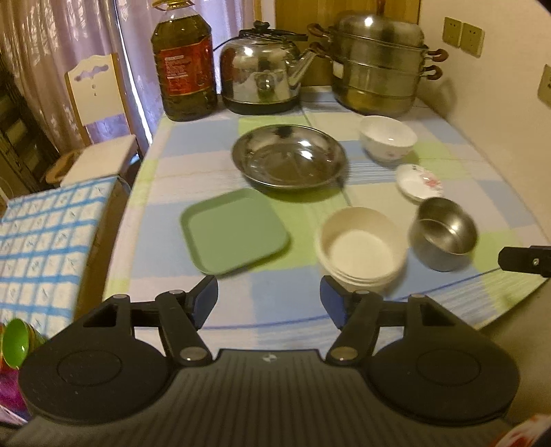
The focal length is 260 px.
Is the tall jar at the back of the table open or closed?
Closed
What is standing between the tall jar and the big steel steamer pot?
A shiny metal kettle is standing between them.
How far away from the viewer does the checked pastel tablecloth near (x=193, y=165) sit, in m?
0.50
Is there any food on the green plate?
No, it's empty.
Judging by the image, how wide do you think the flat green square plate near (x=234, y=230) is, in m?
0.15
